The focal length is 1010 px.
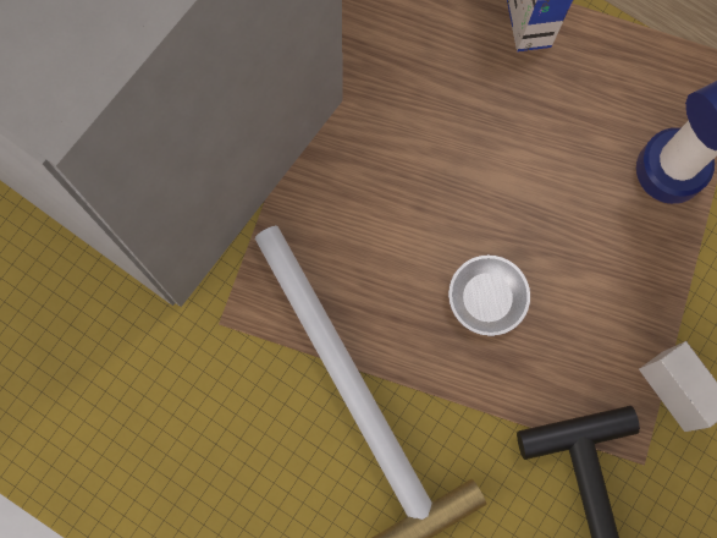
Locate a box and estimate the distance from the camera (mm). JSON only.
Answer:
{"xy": [687, 388], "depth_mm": 885}

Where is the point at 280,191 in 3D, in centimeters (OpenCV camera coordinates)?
(-7.7, -7.6, 99.2)

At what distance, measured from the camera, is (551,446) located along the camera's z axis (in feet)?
3.009

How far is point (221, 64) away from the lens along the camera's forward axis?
0.666 metres

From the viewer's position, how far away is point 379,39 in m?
1.028

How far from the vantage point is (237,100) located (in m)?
0.739

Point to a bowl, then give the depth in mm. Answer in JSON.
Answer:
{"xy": [489, 295], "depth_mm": 968}

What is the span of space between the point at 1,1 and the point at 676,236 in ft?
2.209

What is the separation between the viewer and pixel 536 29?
98.1 centimetres

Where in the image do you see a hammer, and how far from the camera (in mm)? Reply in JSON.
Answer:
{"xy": [593, 489], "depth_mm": 908}

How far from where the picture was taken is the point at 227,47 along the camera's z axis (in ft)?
2.155

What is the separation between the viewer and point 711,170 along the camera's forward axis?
0.966m

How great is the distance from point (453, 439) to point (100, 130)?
50.1cm

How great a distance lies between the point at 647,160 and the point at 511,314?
0.662ft

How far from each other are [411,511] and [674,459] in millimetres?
257

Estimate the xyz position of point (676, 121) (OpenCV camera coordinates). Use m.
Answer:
(0.325, -0.150, 1.013)

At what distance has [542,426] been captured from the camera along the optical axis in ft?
3.047
